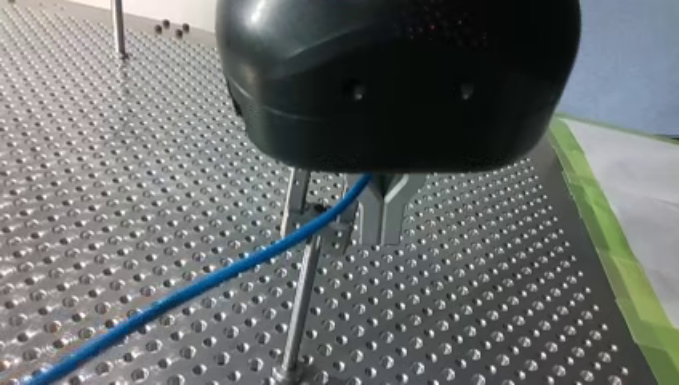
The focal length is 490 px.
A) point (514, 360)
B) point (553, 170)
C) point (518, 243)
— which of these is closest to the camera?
point (514, 360)

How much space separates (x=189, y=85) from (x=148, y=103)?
0.221 ft

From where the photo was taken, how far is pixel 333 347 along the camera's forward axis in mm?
311

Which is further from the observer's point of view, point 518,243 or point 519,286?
point 518,243

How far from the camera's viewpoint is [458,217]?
18.08 inches

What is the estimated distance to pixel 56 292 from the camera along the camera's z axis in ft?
1.000

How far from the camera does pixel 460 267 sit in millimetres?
400

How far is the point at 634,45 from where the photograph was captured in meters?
0.794

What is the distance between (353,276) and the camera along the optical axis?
14.44 inches

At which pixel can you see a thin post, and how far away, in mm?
(297,305), 255 mm

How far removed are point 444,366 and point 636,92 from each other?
70.2 cm

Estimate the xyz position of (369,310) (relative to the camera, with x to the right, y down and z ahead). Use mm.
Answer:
(17, 72, 342)

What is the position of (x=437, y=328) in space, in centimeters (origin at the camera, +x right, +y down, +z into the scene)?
(6.5, 8.4, 34.2)

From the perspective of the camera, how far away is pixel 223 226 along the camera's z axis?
1.260 feet

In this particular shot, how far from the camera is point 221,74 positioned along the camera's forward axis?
61.6 centimetres

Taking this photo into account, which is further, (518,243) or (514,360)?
(518,243)

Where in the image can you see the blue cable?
[202,284]

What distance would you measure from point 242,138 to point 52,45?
0.293 m

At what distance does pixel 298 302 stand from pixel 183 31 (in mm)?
589
